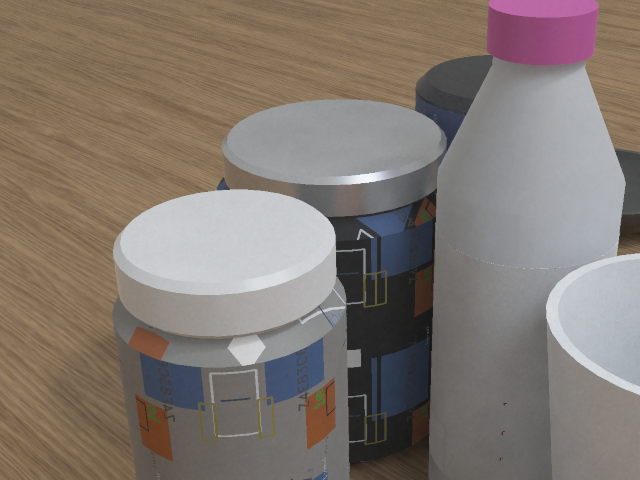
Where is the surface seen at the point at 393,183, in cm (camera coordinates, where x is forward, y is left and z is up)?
(30.6, -2.3, 1.8)

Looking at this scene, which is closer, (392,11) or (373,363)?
(373,363)

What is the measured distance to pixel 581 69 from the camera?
0.269 m

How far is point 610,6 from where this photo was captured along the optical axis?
0.948 meters

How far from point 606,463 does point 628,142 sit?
43.4cm

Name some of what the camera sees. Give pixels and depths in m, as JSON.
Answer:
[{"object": "bottle", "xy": [515, 238], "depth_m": 0.273}]

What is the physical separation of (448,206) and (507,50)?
0.049 meters

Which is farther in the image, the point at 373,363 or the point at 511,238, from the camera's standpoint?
the point at 373,363

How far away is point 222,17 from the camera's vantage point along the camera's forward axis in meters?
0.953

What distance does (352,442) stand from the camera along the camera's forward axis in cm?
34.4

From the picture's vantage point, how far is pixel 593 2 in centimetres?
26.9

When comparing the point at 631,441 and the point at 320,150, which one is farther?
the point at 320,150

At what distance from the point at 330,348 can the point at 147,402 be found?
47mm

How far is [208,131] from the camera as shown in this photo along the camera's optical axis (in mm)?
670

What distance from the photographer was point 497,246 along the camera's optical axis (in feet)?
0.905

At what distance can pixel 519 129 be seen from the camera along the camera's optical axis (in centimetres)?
26.8

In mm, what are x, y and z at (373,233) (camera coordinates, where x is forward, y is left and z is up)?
(309, -17, 2)

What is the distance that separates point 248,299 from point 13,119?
0.537 m
